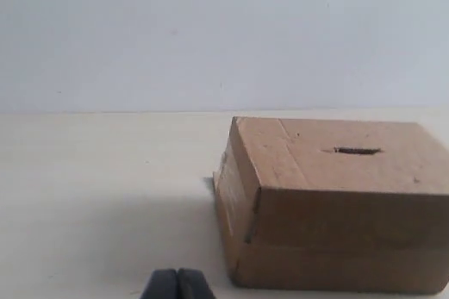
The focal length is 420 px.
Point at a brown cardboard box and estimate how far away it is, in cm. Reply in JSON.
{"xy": [330, 204], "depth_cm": 32.4}
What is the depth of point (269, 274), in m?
0.364
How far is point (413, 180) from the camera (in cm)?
34.0
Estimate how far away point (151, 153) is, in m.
0.575
